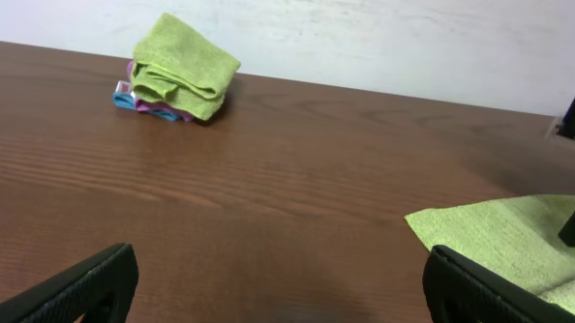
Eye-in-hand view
The green cloth near (184, 71) — left of the gripper or not?
a: Yes
b: No
-> a: Yes
